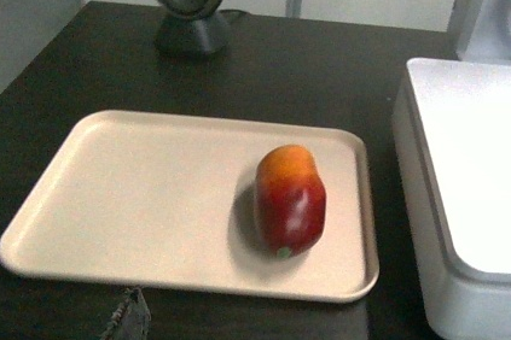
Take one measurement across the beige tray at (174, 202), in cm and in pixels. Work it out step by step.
Physical size ≈ 29.8 cm
Edge pixels: (31, 190), (372, 219)
Size in the image = √((372 − 31)² + (219 − 190)²) = 342 px
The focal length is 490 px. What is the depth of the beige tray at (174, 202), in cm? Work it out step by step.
Distance from the camera = focal length × physical size / size in the image = 490 × 29.8 / 342 = 42.7 cm
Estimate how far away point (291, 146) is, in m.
0.430
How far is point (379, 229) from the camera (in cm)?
43.3
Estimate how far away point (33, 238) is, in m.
0.394
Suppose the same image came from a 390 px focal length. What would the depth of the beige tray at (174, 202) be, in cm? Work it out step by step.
Distance from the camera = focal length × physical size / size in the image = 390 × 29.8 / 342 = 34.0 cm
